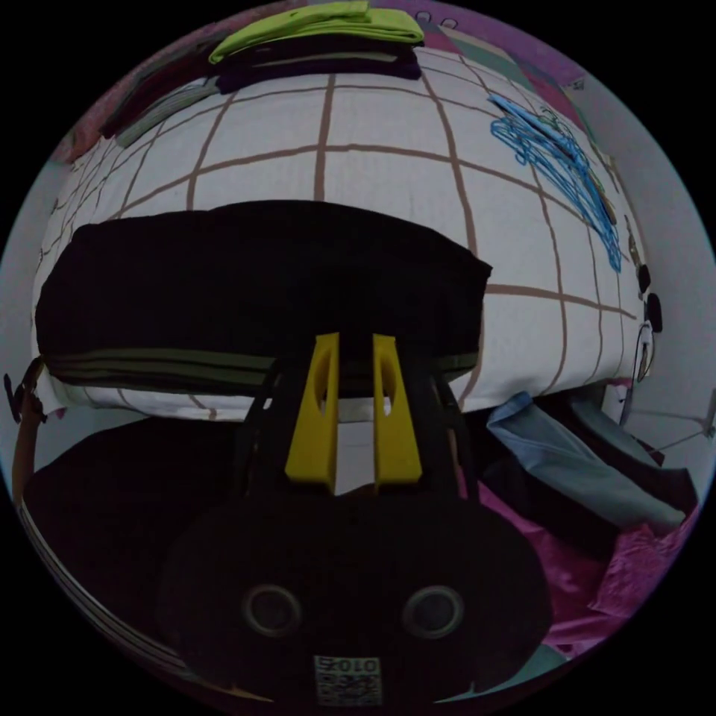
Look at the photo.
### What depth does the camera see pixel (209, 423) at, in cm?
28.2 centimetres or so.

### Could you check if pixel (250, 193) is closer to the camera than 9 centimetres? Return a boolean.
false

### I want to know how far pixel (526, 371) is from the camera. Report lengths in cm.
25.8 centimetres, roughly.

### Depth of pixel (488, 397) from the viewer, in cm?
Roughly 29.6 centimetres from the viewpoint.

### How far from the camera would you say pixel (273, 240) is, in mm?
That's 177 millimetres.

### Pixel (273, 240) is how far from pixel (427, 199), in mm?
My estimate is 195 millimetres.

